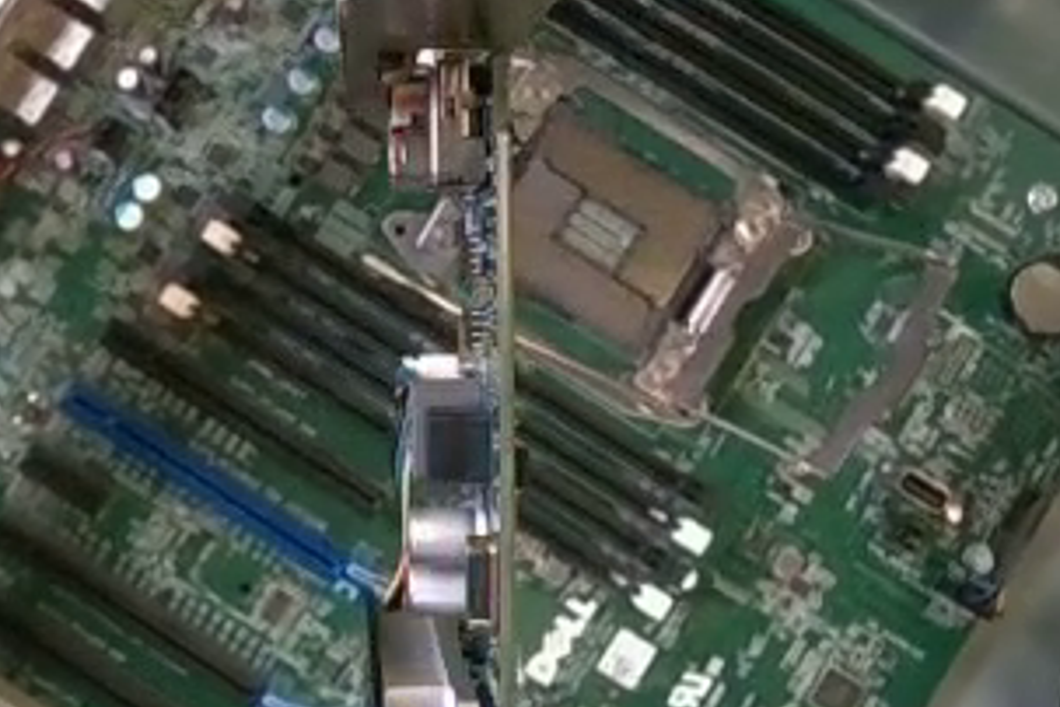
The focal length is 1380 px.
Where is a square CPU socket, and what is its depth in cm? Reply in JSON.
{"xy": [606, 239], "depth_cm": 38.2}
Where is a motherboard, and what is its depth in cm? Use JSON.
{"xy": [834, 302], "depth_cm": 37.6}
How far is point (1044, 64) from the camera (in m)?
0.349
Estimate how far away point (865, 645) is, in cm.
36.7
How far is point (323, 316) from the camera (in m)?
0.382
